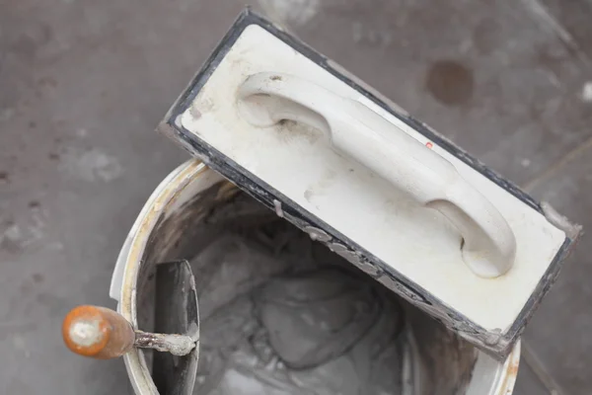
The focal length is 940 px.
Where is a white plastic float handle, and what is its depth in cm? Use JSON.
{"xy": [386, 161], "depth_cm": 62.5}
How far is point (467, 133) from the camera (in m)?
0.99
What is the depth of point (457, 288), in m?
0.68
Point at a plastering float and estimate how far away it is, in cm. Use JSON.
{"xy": [372, 182], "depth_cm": 69.2}
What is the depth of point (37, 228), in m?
0.90
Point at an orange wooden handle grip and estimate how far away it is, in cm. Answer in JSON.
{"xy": [98, 332], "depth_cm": 58.4}
